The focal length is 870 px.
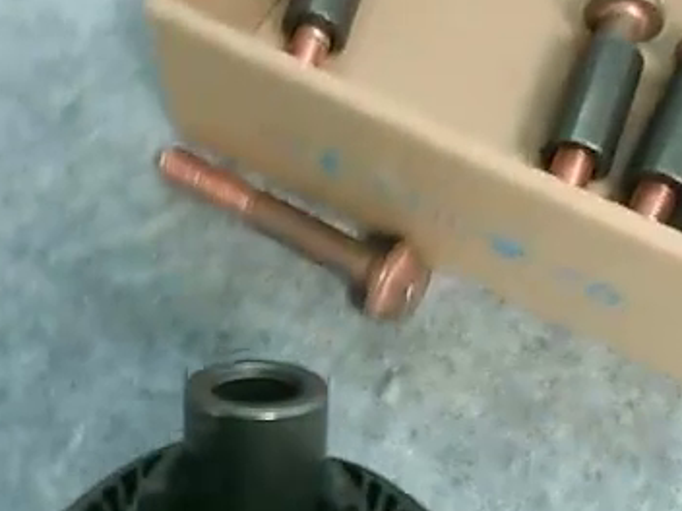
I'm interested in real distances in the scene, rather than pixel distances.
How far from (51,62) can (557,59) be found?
0.139m

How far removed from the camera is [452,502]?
7.67 inches

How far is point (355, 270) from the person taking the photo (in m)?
0.209

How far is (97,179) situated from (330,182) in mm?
64

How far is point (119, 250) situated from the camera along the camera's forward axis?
22.0 cm

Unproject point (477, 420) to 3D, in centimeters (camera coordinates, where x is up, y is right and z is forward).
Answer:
(-3.9, 3.2, 20.3)

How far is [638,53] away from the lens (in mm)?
230

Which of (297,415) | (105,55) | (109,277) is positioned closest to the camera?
(297,415)

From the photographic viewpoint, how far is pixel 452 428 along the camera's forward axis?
20.2 centimetres

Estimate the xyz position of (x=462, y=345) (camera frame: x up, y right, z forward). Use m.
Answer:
(-0.022, 0.029, 0.212)

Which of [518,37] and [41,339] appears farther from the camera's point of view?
[518,37]

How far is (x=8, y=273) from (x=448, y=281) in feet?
0.361

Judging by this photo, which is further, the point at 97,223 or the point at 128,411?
the point at 97,223

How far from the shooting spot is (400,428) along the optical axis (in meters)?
0.202

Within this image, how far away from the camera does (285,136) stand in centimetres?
20.2

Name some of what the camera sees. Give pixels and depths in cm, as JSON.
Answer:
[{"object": "dark sleeve", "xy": [254, 422], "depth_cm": 9.8}]

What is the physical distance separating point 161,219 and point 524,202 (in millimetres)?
95

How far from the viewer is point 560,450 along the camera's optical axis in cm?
20.1
